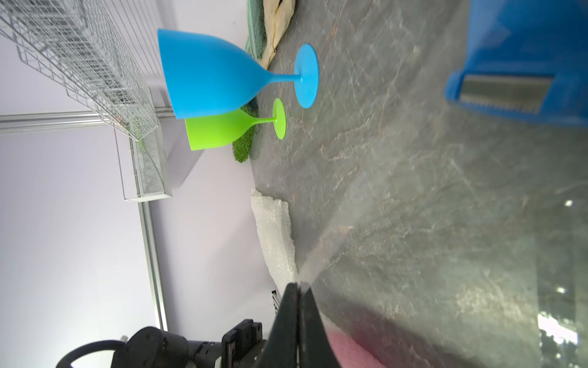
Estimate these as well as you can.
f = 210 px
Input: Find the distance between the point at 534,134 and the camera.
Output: ~9.7cm
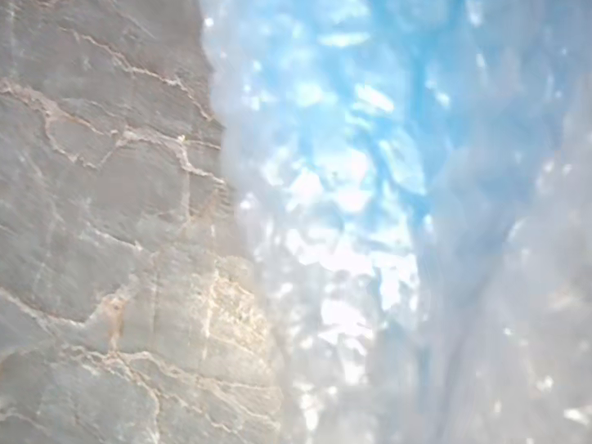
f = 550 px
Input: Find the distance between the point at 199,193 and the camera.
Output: ~20.9cm
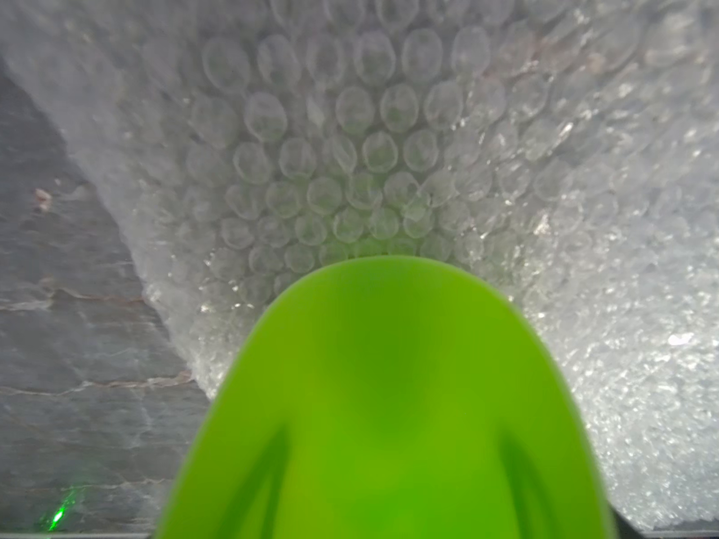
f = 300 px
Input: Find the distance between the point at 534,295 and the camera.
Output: ~10.0cm
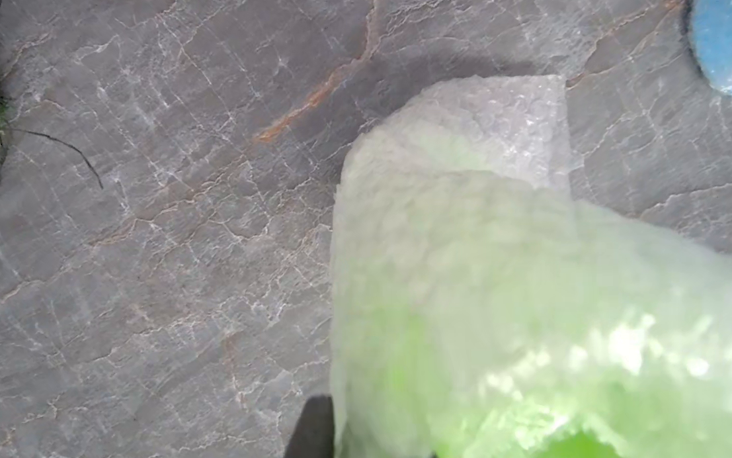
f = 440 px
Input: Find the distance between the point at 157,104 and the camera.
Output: ~23.6cm
